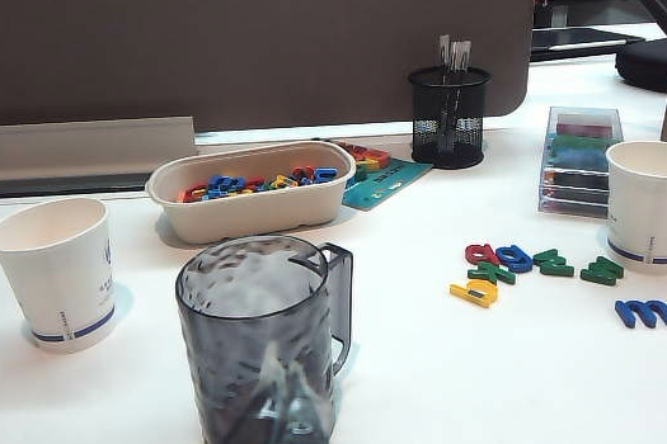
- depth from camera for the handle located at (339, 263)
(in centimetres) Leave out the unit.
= 32.7
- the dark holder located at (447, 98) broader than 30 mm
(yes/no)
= yes
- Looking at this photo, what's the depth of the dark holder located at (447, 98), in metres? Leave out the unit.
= 0.628
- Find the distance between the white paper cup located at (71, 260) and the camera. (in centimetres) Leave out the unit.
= 36.0
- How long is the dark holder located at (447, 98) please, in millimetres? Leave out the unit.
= 113
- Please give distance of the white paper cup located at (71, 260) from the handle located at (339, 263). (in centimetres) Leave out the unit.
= 16.9
